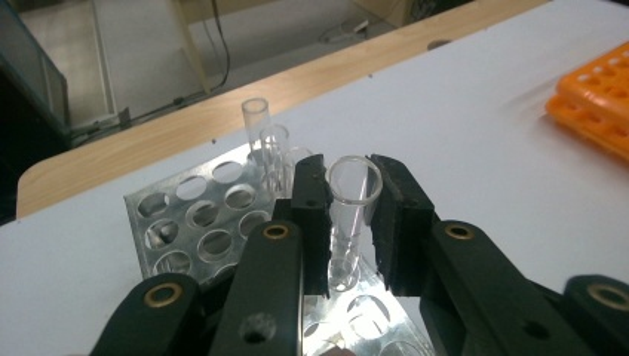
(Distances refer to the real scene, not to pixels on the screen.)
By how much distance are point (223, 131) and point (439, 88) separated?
25.3cm

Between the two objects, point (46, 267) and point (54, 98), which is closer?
point (46, 267)

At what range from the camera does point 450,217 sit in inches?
10.11

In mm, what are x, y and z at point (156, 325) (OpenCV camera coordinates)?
(-26, 25, 53)

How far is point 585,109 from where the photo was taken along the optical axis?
27.8 cm

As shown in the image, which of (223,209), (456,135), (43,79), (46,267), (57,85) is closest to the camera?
(223,209)

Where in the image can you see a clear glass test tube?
[350,215]

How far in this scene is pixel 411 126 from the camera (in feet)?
1.072

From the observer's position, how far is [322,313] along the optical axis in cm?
14.4

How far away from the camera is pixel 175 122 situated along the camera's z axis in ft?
1.279

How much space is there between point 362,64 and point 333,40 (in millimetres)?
1499

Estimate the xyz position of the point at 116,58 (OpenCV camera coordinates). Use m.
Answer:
(-1.158, -0.700, 1.871)

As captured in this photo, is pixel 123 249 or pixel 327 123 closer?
pixel 123 249

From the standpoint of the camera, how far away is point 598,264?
22.5 centimetres

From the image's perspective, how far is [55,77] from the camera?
1468 mm

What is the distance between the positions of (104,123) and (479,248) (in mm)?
1738

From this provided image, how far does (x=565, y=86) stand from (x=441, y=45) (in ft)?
0.713

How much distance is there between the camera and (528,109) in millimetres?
333
